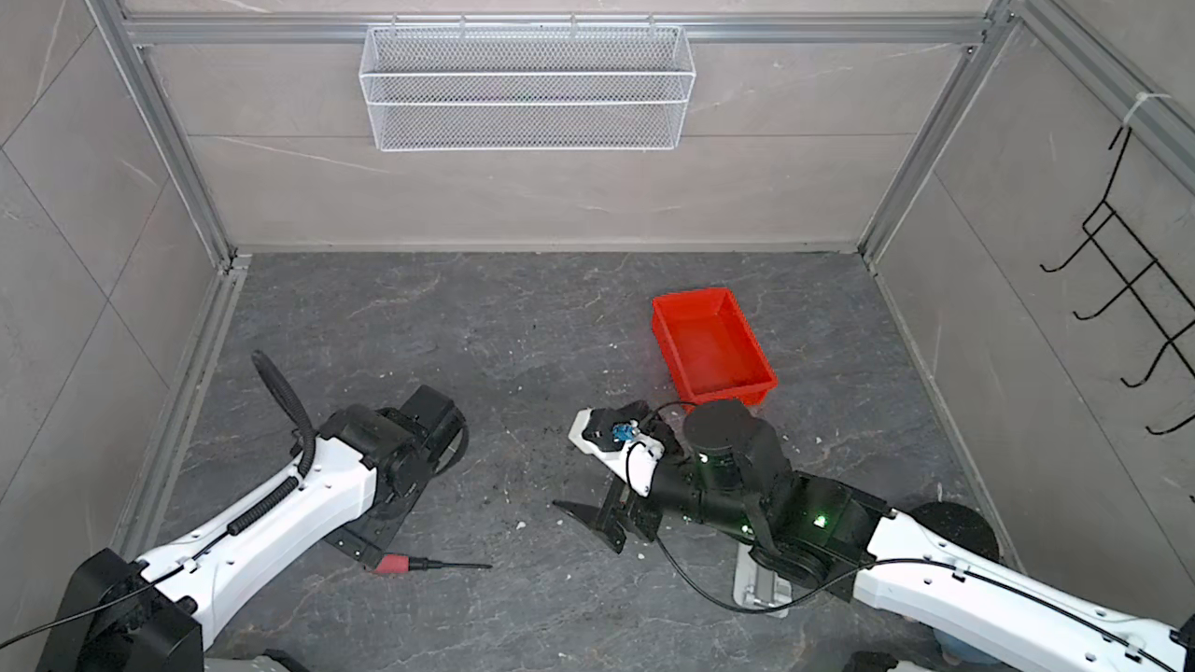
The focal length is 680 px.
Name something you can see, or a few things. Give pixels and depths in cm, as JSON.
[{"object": "white wire mesh basket", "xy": [610, 90], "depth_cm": 91.3}]
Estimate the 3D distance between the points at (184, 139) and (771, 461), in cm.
99.6
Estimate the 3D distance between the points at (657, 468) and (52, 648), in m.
0.478
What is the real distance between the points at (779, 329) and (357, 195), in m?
0.760
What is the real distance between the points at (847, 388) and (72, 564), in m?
1.011
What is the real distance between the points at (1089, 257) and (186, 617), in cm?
98.2
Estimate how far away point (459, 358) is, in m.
1.091
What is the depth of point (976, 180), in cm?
101.4
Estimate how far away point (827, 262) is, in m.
1.230
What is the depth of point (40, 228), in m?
0.805
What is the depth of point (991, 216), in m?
0.990
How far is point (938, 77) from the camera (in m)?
1.016
